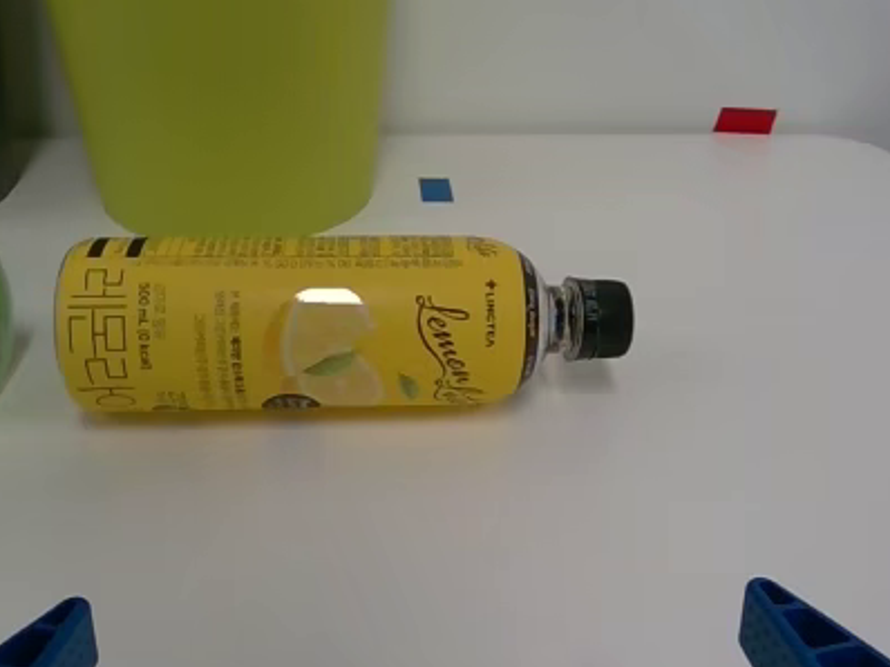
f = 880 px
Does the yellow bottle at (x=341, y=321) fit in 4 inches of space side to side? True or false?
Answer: True
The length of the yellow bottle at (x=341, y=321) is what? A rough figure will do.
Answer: 8 inches
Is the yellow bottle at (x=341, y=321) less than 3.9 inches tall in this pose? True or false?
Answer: True
